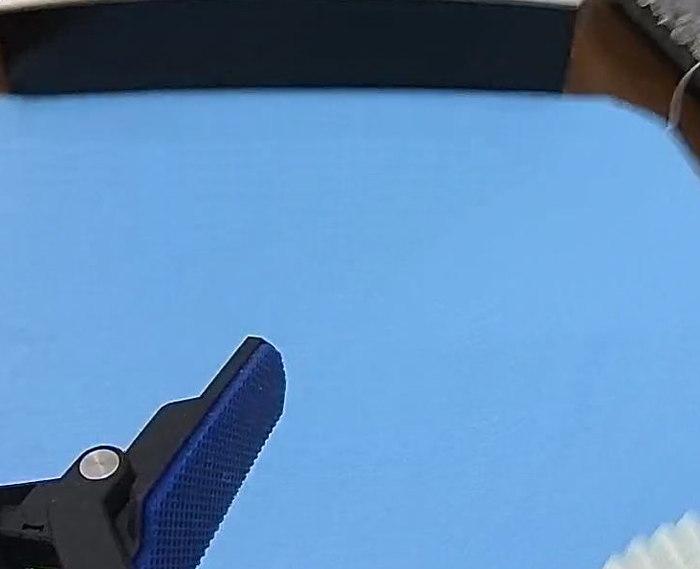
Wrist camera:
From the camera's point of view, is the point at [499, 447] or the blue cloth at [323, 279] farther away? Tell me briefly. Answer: It would be the blue cloth at [323, 279].
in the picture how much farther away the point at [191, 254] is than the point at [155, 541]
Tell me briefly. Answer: The point at [191, 254] is farther by 29.4 cm.
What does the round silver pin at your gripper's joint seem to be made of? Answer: Shiny metal
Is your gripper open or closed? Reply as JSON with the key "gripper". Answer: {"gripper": "open"}
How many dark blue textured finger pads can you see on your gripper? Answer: I can see one dark blue textured finger pad.
